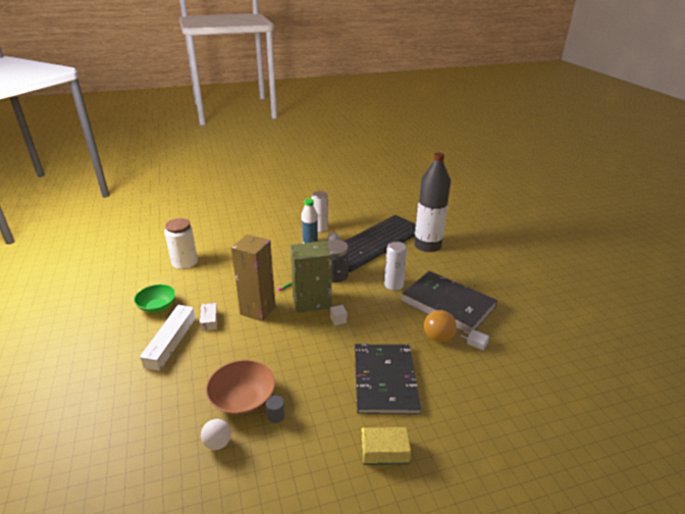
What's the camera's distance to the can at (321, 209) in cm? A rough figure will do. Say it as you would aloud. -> one hundred sixty-one centimetres
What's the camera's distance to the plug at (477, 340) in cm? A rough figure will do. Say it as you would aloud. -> one hundred twenty centimetres
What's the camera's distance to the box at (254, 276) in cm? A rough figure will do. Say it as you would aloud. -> one hundred twenty centimetres
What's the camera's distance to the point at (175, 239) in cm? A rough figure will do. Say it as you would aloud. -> one hundred forty-one centimetres
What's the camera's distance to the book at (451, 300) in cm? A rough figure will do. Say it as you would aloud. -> one hundred thirty-two centimetres
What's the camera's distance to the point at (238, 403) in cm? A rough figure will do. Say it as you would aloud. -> one hundred six centimetres
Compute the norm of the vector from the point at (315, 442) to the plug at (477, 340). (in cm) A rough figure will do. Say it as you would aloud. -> forty-seven centimetres
